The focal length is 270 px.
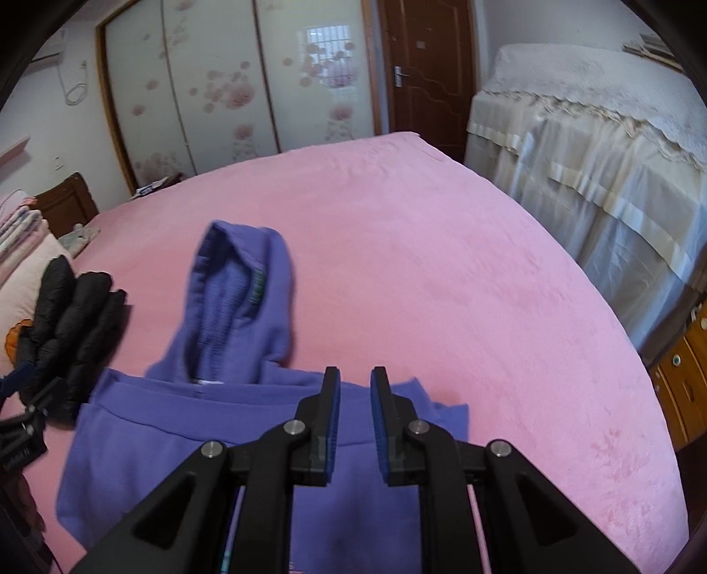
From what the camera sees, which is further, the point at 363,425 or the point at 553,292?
the point at 553,292

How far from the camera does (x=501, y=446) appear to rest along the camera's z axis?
65 millimetres

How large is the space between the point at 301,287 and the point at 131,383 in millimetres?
287

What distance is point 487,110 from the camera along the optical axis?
1083 mm

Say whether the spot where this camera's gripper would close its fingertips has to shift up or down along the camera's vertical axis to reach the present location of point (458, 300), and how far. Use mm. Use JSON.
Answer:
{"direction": "up", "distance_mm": 39}

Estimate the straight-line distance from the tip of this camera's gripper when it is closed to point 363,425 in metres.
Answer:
0.120

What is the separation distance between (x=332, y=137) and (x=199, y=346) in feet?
5.899

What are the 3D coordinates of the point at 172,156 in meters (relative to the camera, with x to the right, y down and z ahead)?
(-1.415, -1.123, 1.506)

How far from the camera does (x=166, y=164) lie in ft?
5.038

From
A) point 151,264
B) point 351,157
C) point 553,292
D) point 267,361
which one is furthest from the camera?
point 351,157

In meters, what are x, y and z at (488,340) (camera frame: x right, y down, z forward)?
(0.150, 0.042, 0.276)

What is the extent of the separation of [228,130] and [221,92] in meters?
0.312

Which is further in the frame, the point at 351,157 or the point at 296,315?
the point at 351,157

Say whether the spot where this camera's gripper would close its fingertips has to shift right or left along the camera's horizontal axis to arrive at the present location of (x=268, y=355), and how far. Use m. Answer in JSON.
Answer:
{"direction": "left", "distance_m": 0.094}

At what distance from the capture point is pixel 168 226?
673mm

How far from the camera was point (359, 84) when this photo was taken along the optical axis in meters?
1.368

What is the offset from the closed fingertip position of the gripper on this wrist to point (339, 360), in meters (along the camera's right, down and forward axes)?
(-0.018, 0.026, 0.156)

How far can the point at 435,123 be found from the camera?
2067mm

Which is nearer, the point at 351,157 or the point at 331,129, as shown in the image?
the point at 351,157

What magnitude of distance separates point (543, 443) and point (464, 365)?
12.2cm

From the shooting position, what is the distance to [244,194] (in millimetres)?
734

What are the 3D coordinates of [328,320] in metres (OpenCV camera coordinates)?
(-0.032, 0.022, 0.326)

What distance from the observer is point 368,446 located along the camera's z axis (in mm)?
210

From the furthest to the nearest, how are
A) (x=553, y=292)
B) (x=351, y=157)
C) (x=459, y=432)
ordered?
(x=351, y=157) → (x=553, y=292) → (x=459, y=432)

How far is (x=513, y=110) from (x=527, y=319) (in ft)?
3.970

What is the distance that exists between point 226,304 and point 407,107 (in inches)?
97.77

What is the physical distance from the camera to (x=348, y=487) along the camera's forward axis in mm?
185
